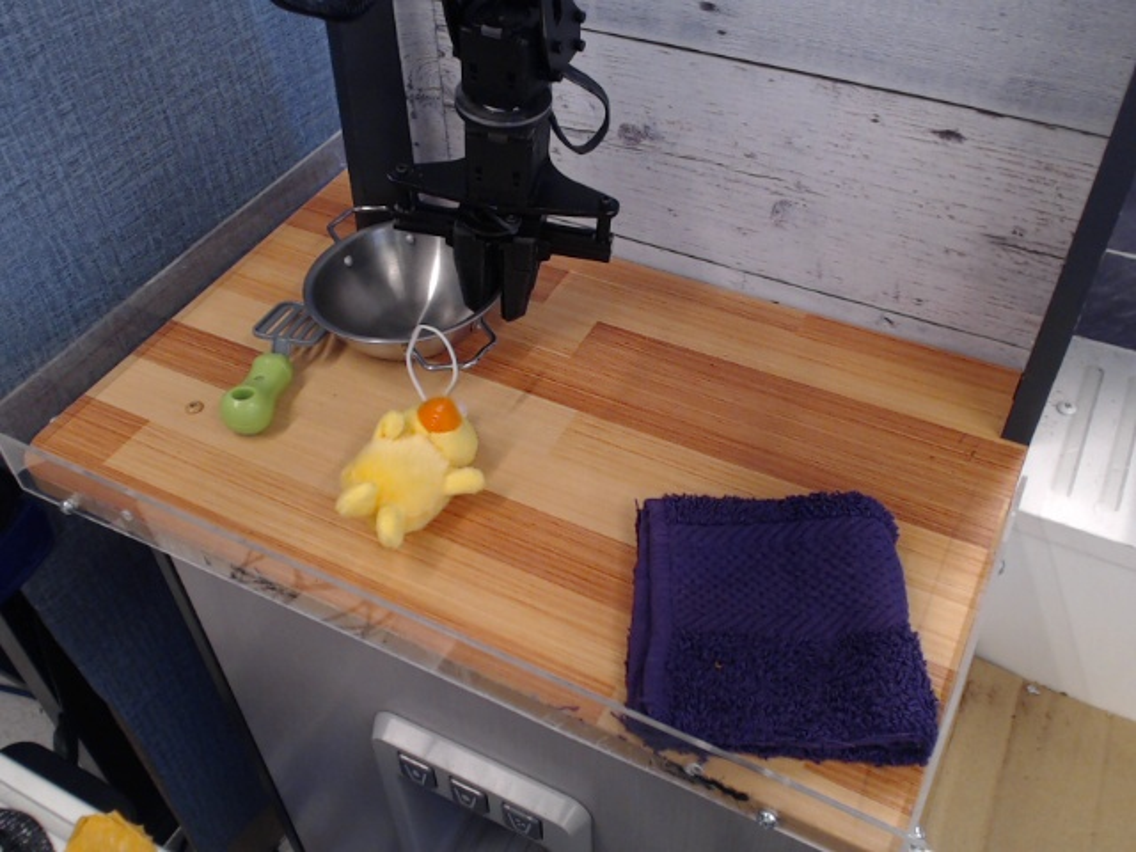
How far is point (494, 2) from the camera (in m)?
0.424
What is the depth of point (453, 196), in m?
0.470
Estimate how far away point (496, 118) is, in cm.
43.1
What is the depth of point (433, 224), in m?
0.490
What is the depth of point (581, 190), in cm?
47.6
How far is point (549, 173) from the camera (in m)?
0.484
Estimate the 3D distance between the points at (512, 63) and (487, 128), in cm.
2.8
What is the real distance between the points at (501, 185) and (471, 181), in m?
0.013
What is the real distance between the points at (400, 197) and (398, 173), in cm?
1.2
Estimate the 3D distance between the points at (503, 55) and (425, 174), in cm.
8.1
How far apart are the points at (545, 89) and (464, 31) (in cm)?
4.6
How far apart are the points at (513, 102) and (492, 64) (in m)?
0.017
